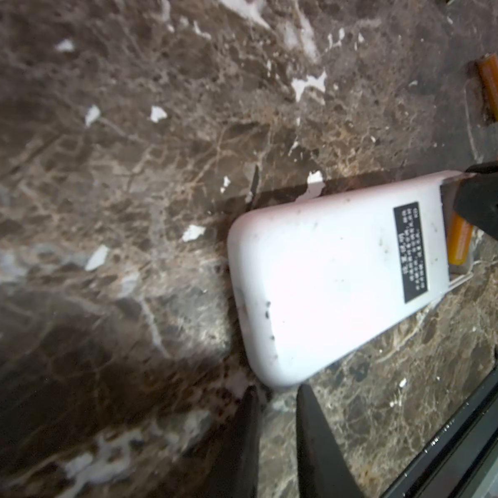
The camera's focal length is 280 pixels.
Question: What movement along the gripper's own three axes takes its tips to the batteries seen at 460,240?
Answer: 9.0 centimeters to the right; 2.8 centimeters up; 5.6 centimeters forward.

